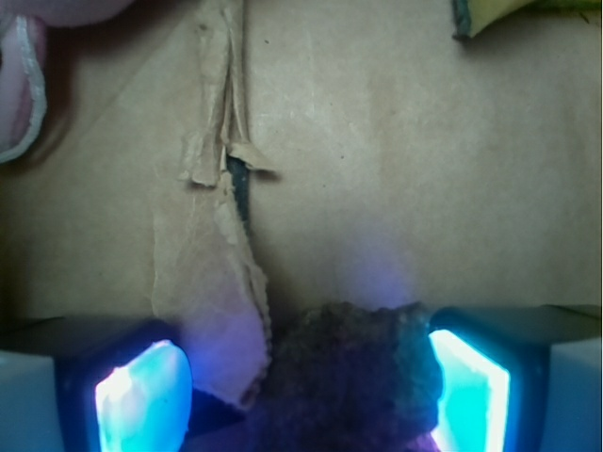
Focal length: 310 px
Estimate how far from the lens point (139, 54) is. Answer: 6.5cm or so.
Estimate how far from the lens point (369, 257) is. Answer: 6.9cm or so.
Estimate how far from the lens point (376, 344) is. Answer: 6.5cm or so.
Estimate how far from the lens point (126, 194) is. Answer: 6.6cm or so.
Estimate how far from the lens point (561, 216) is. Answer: 6.9cm or so.
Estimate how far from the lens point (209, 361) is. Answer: 6.6cm or so.
